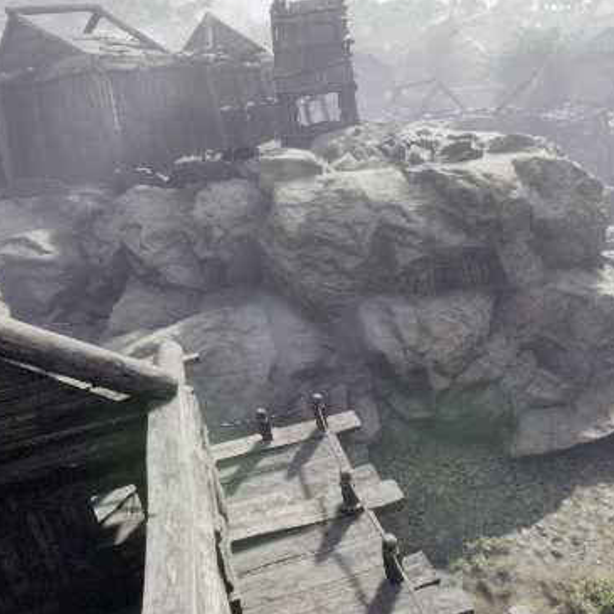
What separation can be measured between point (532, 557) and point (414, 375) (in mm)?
4789

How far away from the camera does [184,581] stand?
452 cm

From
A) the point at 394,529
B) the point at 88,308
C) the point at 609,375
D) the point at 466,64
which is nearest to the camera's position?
the point at 394,529

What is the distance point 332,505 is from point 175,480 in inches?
168

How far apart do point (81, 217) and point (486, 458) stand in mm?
18397

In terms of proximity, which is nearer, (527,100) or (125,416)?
(125,416)

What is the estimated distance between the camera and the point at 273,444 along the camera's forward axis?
11.0 meters

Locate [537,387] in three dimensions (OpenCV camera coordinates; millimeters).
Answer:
(6097, 2048, 14312)

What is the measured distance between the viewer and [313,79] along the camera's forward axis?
24034 mm

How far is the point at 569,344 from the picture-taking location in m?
15.1

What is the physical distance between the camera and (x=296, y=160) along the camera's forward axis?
57.9 feet

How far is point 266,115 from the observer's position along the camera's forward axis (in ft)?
102

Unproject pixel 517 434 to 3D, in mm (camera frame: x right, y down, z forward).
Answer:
(5243, 3086, 13642)

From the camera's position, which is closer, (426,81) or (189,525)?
(189,525)

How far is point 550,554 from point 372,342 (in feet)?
21.2

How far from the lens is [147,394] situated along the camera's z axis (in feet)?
22.5

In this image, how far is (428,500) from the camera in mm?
12720

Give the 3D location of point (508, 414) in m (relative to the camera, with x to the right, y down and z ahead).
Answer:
(5.29, 2.72, 14.27)

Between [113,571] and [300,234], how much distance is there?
10209mm

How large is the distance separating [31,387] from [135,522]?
276cm

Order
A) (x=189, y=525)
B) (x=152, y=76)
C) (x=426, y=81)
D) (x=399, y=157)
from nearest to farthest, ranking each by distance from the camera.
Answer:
(x=189, y=525), (x=399, y=157), (x=152, y=76), (x=426, y=81)

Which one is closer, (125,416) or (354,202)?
(125,416)

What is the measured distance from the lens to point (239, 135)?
29502 millimetres
